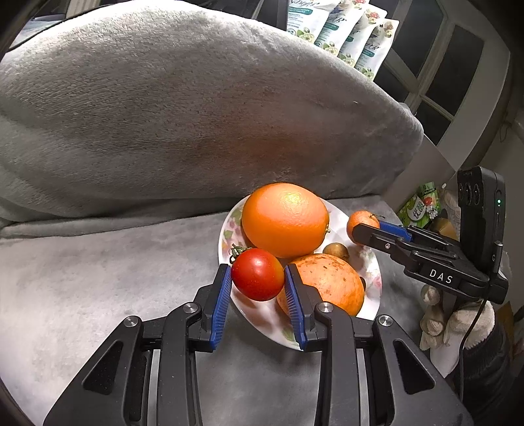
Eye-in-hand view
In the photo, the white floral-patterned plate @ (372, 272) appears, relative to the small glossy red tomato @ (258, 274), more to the right.
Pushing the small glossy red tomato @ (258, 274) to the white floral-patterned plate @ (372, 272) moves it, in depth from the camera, farther
